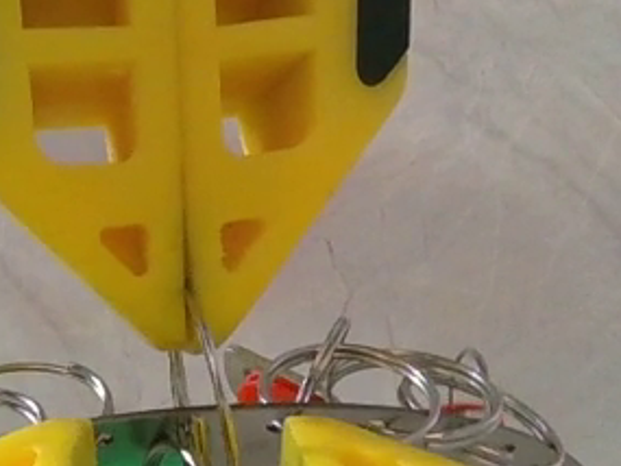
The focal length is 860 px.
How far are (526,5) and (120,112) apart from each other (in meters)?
0.413

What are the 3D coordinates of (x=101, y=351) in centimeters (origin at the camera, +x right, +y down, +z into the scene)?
(-7.9, 4.5, 32.2)

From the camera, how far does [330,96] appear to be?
0.306 feet

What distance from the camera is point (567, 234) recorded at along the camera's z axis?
38.0 centimetres

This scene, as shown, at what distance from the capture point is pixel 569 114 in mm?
423

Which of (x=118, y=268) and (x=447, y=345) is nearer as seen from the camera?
(x=118, y=268)

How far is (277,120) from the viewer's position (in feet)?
0.325

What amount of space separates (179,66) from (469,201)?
309 millimetres

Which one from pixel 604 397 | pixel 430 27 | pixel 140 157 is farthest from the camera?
pixel 430 27

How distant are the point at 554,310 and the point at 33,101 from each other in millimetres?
300

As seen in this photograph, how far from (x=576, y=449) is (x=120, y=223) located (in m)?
0.273

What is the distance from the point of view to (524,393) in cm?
33.5

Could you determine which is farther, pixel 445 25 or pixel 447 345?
pixel 445 25

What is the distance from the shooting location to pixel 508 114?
41.7 cm

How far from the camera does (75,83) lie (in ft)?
0.286

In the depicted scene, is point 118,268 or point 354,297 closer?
point 118,268

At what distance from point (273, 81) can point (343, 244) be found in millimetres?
269

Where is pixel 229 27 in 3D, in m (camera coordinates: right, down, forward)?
(-0.008, -0.022, 0.088)

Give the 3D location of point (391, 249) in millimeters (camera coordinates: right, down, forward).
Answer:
(32, 6, 365)

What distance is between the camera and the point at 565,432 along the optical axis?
1.079 ft

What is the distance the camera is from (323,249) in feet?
1.185

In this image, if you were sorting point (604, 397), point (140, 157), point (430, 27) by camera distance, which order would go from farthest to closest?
point (430, 27), point (604, 397), point (140, 157)
